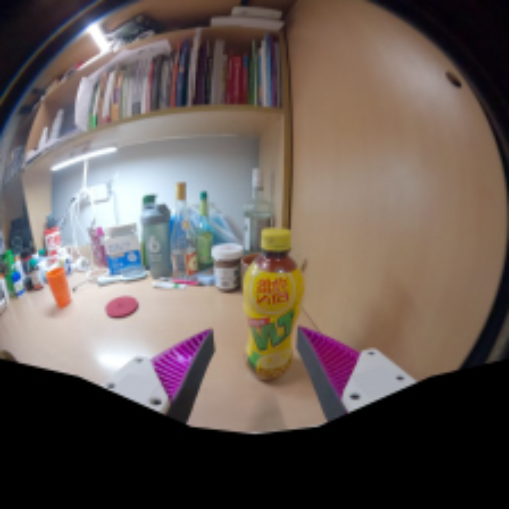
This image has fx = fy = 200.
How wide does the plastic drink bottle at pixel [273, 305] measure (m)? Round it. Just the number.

0.06

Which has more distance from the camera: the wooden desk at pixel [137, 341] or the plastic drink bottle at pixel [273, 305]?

wooden desk

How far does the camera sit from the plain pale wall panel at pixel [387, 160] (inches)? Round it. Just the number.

7

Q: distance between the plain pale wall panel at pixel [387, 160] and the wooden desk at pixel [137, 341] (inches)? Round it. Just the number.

19

